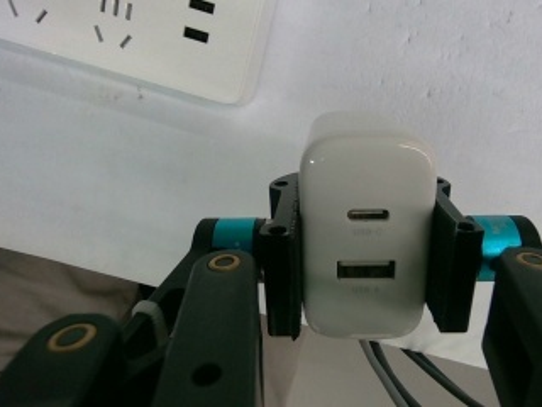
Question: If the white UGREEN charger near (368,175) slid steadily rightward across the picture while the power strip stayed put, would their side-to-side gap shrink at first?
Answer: No

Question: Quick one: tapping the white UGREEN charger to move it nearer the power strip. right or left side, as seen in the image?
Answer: Right

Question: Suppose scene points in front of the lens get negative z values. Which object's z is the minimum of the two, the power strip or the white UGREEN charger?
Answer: The power strip

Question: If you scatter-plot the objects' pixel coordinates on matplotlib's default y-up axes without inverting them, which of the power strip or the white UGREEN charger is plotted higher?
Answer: The white UGREEN charger

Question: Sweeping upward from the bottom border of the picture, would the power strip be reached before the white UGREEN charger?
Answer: No

